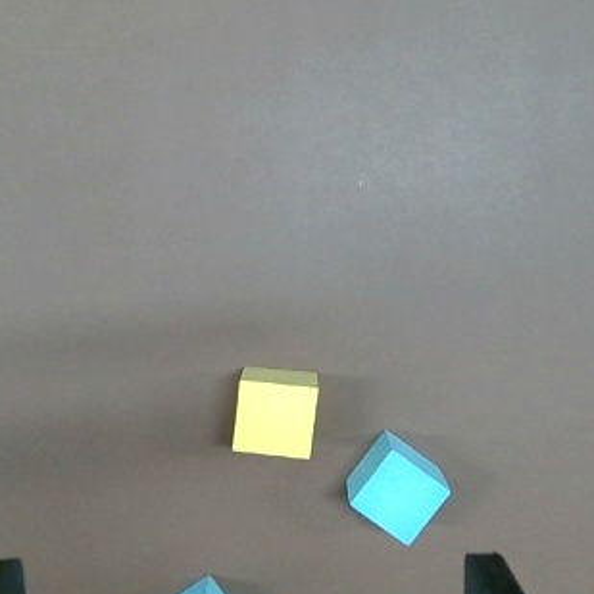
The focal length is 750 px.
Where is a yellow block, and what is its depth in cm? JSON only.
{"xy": [277, 400], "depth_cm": 59.2}
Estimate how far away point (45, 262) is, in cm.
64.3
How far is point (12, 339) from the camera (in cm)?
65.1
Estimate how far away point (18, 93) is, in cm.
62.8
